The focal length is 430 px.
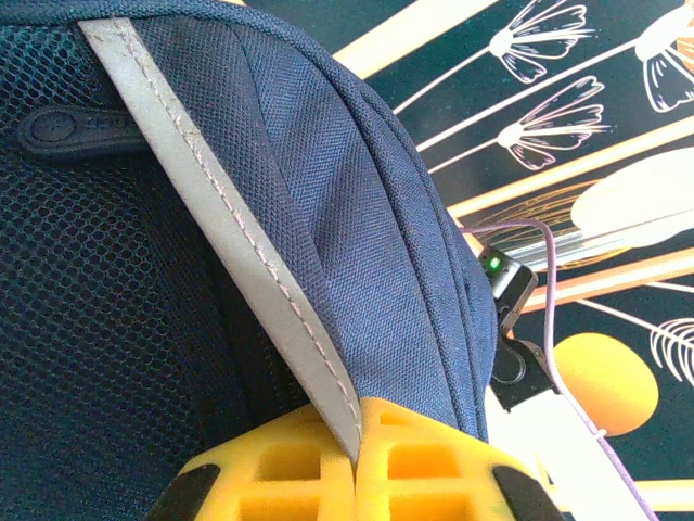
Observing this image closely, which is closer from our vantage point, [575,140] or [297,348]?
[297,348]

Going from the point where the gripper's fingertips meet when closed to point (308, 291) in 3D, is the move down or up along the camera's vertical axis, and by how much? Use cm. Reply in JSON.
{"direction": "up", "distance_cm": 2.9}

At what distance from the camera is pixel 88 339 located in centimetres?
8.2

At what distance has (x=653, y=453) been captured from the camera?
0.685 m

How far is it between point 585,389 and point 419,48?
0.663 meters

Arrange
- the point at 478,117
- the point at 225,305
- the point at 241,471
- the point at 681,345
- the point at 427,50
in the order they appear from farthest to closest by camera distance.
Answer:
the point at 681,345
the point at 478,117
the point at 427,50
the point at 225,305
the point at 241,471

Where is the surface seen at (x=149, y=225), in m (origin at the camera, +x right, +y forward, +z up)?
(-0.039, 0.086, 0.008)

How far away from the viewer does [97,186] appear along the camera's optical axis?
0.085 metres

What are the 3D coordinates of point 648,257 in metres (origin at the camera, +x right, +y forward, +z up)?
(0.549, 0.767, 0.009)

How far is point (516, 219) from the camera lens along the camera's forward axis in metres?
0.743

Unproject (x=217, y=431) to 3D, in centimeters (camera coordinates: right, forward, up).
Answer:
(-2.5, 8.4, -3.3)

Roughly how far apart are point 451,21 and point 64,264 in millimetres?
407

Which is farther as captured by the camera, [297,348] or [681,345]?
[681,345]

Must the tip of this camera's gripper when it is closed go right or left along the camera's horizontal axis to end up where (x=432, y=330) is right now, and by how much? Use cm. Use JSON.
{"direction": "right", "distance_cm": 1.9}

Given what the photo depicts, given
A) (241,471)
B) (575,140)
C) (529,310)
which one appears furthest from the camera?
(529,310)

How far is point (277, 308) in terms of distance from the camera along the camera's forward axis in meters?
0.067

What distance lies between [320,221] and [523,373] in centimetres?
40.0

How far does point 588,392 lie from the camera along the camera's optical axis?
759 mm

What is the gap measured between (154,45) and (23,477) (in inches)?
3.34

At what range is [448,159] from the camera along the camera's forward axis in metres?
0.575

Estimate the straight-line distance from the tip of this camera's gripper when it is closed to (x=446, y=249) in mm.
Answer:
52

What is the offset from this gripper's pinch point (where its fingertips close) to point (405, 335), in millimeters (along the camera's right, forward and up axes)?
(12, 2, 18)

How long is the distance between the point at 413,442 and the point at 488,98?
0.485m

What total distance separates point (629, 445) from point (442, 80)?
0.668m

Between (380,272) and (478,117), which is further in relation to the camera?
(478,117)

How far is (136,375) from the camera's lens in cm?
8.4

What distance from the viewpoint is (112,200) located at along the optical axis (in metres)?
0.085
